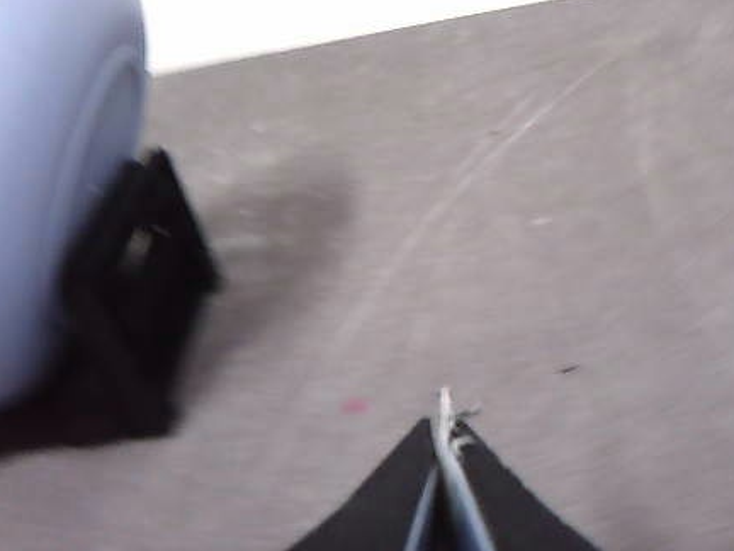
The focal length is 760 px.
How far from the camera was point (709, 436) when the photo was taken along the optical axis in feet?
0.85

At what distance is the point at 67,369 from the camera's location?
321 millimetres

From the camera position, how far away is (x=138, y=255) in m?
0.36

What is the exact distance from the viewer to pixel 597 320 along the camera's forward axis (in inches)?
12.83

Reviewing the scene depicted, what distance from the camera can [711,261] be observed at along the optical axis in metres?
0.34

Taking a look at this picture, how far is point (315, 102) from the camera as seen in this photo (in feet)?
2.05

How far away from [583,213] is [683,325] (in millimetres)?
107

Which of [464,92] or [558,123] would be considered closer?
[558,123]

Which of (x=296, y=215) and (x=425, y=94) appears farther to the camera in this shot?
(x=425, y=94)

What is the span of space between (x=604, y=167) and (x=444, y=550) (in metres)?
0.36

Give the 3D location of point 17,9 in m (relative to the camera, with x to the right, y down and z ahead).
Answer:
(-0.107, -0.082, 0.250)

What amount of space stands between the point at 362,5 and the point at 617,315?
0.51 metres

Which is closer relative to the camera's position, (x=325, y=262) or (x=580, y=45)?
(x=325, y=262)

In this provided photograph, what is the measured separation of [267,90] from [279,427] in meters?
0.42

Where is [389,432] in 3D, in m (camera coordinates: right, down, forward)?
(0.009, 0.062, 0.300)

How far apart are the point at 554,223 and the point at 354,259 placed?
0.357ft

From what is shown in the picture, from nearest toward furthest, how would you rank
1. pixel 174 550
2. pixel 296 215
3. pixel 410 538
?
pixel 410 538
pixel 174 550
pixel 296 215

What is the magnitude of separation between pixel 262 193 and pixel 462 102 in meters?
0.17

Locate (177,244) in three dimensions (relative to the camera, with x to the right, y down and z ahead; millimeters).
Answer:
(-93, -15, 390)

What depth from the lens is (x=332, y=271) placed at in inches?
16.11

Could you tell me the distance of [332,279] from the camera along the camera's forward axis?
15.85 inches

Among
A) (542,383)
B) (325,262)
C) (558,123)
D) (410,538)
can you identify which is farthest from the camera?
(558,123)

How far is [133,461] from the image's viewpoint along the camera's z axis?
1.054ft
